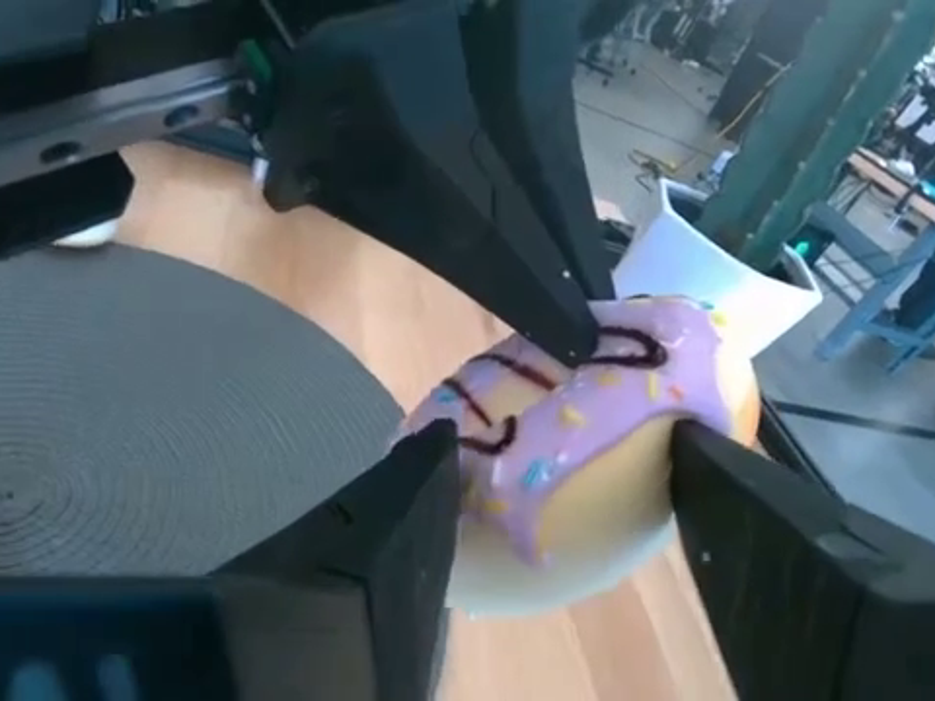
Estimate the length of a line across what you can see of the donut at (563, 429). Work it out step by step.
Physical span ~ 4.5 cm
Edges: (544, 352), (636, 568)
Span in pixels = sqrt((636 - 544)**2 + (568 - 352)**2) = 235 px
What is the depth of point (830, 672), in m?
0.062
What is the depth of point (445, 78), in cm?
11.2
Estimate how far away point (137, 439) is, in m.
0.286
